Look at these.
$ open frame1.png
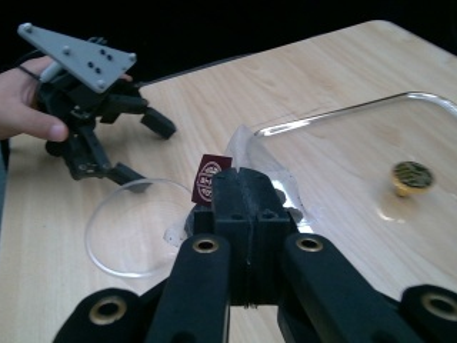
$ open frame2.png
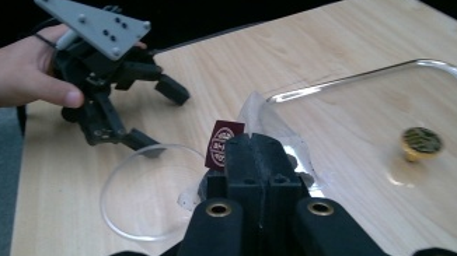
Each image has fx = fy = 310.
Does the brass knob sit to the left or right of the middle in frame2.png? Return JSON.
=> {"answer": "right"}
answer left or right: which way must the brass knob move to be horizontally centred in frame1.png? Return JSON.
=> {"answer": "left"}
